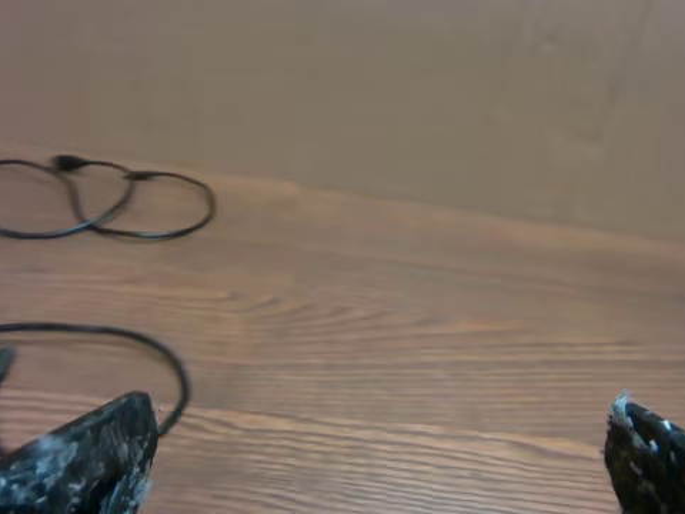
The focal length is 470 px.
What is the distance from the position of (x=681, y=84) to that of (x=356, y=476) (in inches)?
23.35

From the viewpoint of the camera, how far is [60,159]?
0.55 m

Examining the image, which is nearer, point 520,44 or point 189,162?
point 520,44

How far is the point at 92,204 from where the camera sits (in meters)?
0.50

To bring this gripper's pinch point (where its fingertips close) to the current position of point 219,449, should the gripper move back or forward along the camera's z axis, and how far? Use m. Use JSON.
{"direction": "forward", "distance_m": 0.179}

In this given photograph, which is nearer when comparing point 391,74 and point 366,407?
point 366,407

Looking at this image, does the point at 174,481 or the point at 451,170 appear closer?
the point at 174,481

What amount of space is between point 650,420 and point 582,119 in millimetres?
577

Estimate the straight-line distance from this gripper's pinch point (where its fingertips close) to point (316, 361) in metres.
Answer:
0.25

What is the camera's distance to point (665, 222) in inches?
24.30

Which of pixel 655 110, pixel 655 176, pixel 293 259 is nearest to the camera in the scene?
pixel 293 259

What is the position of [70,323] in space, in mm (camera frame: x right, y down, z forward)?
(-192, 47, 349)

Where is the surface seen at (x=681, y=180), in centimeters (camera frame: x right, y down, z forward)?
(46.4, -10.5, 58.7)

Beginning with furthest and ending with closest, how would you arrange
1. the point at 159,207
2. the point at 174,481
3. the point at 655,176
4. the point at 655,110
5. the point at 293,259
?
the point at 655,176 → the point at 655,110 → the point at 159,207 → the point at 293,259 → the point at 174,481

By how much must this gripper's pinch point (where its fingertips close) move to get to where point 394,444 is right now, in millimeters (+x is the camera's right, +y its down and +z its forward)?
(24, 84, 193)

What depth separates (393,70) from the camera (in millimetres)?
544

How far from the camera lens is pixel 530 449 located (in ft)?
0.96

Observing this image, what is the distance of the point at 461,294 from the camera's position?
0.44m

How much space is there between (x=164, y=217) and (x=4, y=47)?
0.938 ft

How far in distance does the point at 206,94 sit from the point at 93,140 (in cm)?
16.0

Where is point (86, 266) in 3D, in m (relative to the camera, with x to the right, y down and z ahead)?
(-0.213, 0.008, 0.409)

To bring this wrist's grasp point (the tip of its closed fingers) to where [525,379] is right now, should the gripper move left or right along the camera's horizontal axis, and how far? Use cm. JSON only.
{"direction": "right", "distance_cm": 13.5}

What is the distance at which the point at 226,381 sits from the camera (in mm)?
318

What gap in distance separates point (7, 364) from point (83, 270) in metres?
0.11

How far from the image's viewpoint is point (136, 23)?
537 millimetres

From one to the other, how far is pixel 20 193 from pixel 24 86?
6.46 inches

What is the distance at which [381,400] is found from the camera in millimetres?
317
